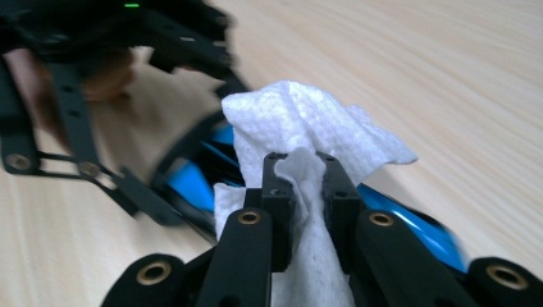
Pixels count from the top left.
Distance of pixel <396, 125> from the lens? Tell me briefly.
Depth: 178 mm.
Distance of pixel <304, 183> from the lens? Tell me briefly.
Depth: 84 mm.
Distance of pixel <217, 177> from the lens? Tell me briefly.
Depth: 135 mm.
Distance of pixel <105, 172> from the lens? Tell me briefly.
Depth: 117 mm.
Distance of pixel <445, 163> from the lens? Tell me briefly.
Depth: 159 mm.
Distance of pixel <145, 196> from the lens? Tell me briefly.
Depth: 123 mm.
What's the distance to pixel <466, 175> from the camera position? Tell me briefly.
I'd estimate 153 mm.
